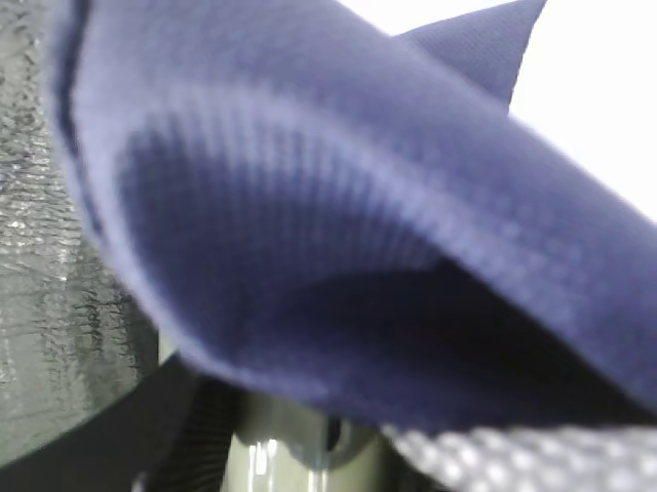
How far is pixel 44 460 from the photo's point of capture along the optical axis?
0.062 metres

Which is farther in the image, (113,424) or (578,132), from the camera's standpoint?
(578,132)

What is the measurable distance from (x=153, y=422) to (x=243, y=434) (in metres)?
0.037

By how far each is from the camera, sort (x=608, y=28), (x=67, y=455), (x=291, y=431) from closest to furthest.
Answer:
1. (x=67, y=455)
2. (x=291, y=431)
3. (x=608, y=28)

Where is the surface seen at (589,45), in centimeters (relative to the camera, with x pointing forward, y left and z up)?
(14.0, -7.1, 5.0)

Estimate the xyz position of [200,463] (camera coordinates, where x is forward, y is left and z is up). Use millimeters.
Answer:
(77, 20, -36)

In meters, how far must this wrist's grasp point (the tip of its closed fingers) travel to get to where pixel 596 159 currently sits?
0.086

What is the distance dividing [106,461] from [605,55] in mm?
146

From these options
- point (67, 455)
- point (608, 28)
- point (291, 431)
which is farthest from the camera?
point (608, 28)

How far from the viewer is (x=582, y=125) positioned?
0.140 meters

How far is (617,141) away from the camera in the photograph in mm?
132

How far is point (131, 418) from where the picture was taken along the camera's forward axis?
0.072 meters

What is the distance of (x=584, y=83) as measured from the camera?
14.0 centimetres

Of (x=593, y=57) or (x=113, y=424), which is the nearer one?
(x=113, y=424)

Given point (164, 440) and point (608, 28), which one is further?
point (608, 28)

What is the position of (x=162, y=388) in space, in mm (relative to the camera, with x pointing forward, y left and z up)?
(80, 27, -26)

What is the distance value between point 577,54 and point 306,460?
12.7 cm

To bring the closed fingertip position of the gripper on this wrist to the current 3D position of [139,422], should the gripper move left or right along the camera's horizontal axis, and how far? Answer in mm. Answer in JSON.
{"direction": "left", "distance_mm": 26}

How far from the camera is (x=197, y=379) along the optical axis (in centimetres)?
8.4

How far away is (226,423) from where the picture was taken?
0.312ft

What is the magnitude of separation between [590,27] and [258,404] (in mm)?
131

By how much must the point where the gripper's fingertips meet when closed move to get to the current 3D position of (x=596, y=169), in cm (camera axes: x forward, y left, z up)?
(1.5, -7.3, 4.1)

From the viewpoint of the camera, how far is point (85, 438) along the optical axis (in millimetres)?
67

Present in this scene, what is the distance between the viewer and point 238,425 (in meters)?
0.105
